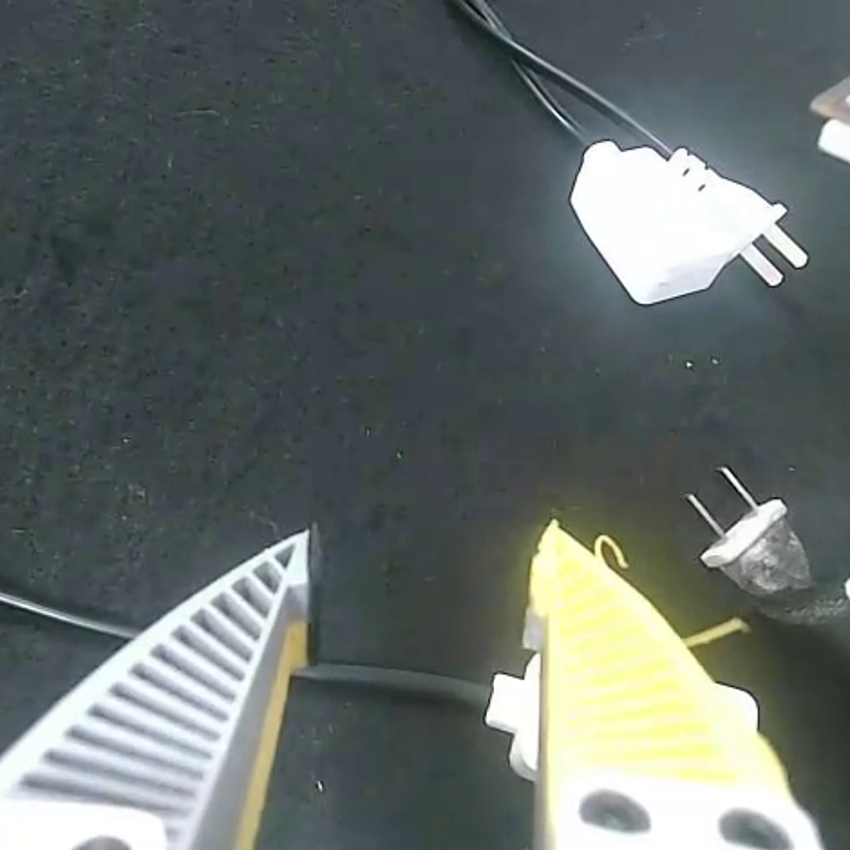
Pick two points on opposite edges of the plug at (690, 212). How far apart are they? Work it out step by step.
True size ≈ 5.4 cm
Opposite edges: (584, 228), (765, 202)
Apparent size = √((765 - 584)² + (228 - 202)²) = 183 px
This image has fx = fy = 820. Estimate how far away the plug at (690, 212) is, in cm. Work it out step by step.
Distance from the camera = focal length × true size / apparent size = 820 × 5.4 / 183 = 24.2 cm
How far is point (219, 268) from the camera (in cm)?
23.7
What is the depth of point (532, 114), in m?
0.290
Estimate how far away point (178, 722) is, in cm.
8.6
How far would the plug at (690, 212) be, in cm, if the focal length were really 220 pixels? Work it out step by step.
Distance from the camera = focal length × true size / apparent size = 220 × 5.4 / 183 = 6.5 cm
